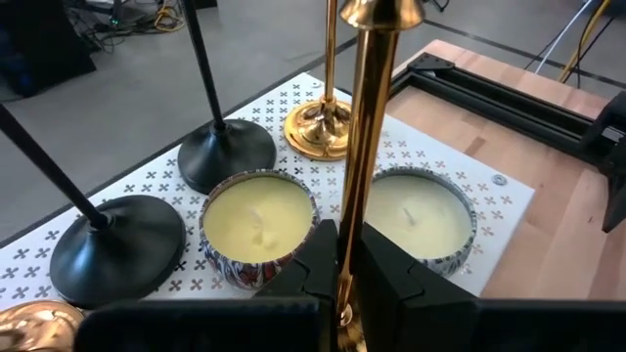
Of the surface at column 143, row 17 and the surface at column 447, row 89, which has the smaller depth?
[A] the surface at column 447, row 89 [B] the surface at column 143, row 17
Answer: [A]
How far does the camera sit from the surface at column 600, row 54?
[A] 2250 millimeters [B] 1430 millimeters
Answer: [A]
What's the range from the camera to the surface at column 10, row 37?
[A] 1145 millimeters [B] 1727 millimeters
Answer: [B]
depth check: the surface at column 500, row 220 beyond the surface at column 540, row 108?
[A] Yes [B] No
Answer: [B]
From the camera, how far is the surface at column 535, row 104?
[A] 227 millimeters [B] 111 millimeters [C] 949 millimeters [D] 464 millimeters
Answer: [D]
